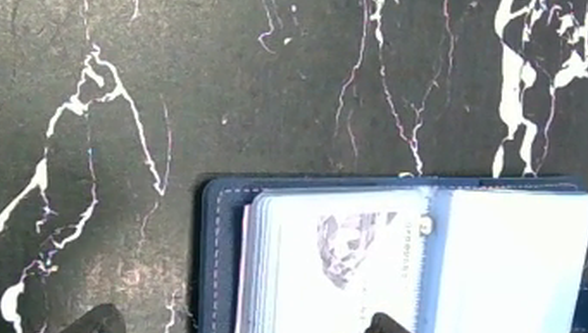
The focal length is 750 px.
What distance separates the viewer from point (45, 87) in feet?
0.585

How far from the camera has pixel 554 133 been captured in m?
0.281

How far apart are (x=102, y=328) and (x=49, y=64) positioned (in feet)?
0.251

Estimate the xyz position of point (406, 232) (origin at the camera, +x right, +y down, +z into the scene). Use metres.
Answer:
(0.034, 0.021, 0.230)

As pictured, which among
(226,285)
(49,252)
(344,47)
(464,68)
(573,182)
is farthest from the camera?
(573,182)

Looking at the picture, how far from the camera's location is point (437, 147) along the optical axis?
25.0cm

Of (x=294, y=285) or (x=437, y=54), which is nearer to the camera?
(x=294, y=285)

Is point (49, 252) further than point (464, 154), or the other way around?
point (464, 154)

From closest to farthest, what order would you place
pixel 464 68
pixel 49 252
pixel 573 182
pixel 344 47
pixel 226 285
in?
pixel 49 252
pixel 226 285
pixel 344 47
pixel 464 68
pixel 573 182

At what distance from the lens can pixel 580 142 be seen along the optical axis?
290 mm

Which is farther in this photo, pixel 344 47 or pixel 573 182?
pixel 573 182

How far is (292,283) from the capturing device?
20.6 centimetres

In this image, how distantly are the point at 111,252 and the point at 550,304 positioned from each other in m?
0.156

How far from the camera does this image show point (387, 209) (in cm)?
22.5

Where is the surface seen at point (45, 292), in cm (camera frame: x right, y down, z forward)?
(-6.3, 3.2, 18.2)

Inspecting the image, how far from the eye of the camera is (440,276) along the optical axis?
23.8 centimetres

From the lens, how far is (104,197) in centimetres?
18.9

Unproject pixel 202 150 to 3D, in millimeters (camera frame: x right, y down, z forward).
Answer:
(-25, -4, 203)

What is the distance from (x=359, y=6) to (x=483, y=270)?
93mm

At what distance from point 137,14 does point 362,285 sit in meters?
0.100

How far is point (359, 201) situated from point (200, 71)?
0.059 m

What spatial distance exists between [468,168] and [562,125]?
0.049 metres

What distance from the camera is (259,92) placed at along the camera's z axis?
0.691 ft
